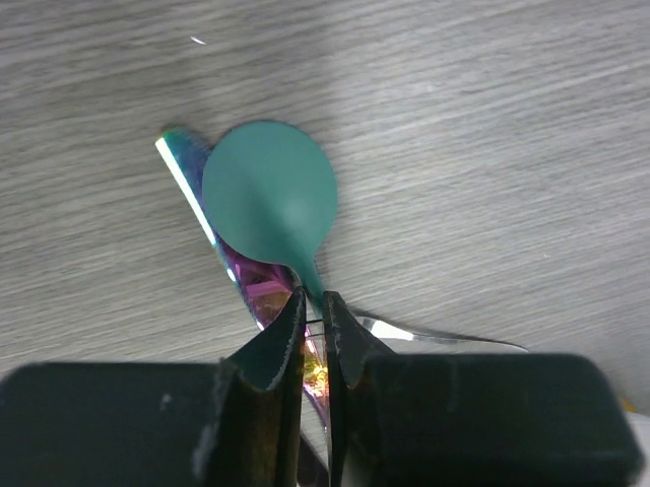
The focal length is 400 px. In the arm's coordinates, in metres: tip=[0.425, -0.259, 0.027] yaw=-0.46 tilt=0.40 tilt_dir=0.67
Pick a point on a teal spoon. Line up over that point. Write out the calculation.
Teal spoon: at (269, 183)
Going straight down, the gripper lands at: (313, 282)
Offset right in the image ≈ -0.015 m
Offset up in the image ≈ 0.045 m
Image right, in the arm's axes = (cos(yaw), sin(yaw)) = (cos(-0.46), sin(-0.46)) = (0.896, -0.444)
Image up, in the arm's axes = (-sin(yaw), cos(yaw)) = (0.444, 0.896)
Move = offset right × image right + offset up × image up = -0.015 × (0.896, -0.444) + 0.045 × (0.444, 0.896) = (0.007, 0.047) m
New position = tip + move = (0.425, -0.259) + (0.007, 0.047) = (0.432, -0.212) m
Length of the move = √(0.007² + 0.047²) = 0.048 m
Lined up before moving (within 0.02 m)? 0.048 ≥ 0.02, so no
